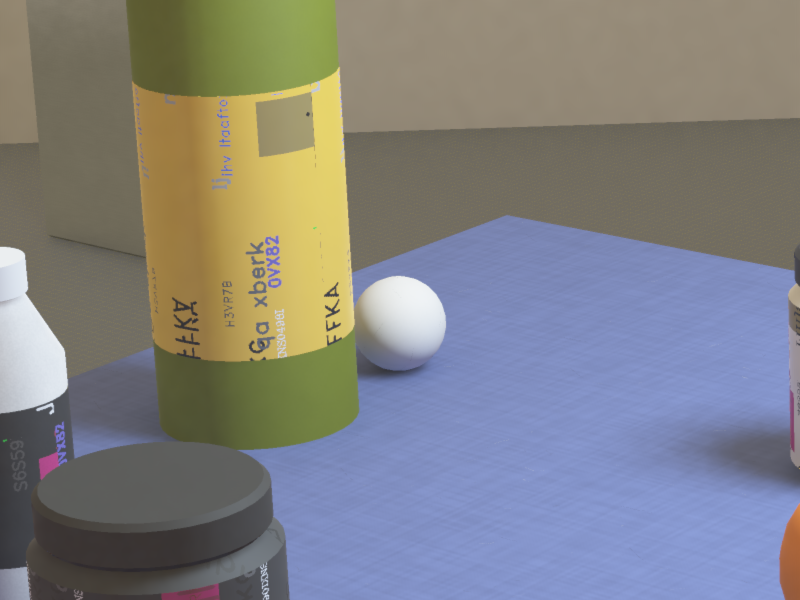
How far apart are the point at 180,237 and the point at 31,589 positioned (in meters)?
0.399

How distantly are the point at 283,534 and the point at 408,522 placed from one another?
30.8 cm

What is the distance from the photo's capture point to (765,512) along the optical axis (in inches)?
48.12

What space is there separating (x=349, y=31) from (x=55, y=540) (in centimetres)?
377.3

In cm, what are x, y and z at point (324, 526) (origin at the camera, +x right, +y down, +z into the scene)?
(-3.0, 9.0, 123.2)

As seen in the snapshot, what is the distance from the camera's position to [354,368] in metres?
1.347

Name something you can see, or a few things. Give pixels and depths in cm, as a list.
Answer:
- jar (157, 527): 88.8 cm

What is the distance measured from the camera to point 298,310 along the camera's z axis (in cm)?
130.7

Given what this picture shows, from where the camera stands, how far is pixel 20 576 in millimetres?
1169

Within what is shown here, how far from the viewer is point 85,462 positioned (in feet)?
3.080

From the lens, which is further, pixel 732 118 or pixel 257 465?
pixel 732 118

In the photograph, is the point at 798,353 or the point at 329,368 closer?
the point at 798,353

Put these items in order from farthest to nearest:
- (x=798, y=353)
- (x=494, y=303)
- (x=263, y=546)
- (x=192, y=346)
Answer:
(x=494, y=303) > (x=192, y=346) > (x=798, y=353) > (x=263, y=546)

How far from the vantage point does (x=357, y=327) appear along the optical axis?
1.395 meters

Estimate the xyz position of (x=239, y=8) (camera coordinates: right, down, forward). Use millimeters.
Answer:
(-65, -119, 1262)

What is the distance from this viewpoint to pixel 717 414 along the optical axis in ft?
4.371

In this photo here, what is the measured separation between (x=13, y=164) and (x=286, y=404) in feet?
10.987

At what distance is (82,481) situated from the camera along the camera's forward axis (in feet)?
3.030
